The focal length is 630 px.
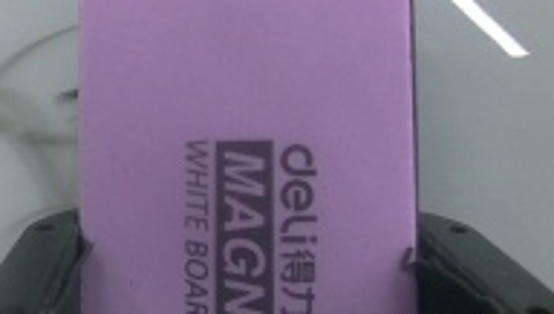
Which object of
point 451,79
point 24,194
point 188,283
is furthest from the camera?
point 24,194

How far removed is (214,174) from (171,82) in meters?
0.013

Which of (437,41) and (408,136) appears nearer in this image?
(408,136)

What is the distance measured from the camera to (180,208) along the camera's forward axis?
7.9 centimetres

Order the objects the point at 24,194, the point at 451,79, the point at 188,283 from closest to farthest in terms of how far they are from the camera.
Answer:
the point at 188,283
the point at 451,79
the point at 24,194

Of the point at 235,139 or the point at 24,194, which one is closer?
the point at 235,139

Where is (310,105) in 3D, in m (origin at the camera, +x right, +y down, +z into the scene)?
(0.004, -0.006, 0.082)

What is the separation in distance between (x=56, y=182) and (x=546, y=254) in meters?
0.104

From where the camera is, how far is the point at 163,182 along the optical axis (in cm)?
8.0

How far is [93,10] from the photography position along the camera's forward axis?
8.4 centimetres

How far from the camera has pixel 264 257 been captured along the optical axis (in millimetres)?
78

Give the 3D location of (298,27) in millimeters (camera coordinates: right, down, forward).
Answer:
(2, -16, 84)

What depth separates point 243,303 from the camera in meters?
0.077

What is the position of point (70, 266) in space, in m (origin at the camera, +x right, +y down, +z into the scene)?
(-0.026, 0.014, 0.074)

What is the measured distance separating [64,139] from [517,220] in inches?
3.88

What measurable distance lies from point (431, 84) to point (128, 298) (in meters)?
0.071

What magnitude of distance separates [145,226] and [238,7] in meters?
0.031

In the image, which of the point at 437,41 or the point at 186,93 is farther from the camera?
the point at 437,41

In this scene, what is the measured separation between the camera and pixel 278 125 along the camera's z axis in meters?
0.081

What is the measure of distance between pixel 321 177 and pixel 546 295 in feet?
0.093

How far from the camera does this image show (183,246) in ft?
0.256

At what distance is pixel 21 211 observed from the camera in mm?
148

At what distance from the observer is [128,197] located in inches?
3.12
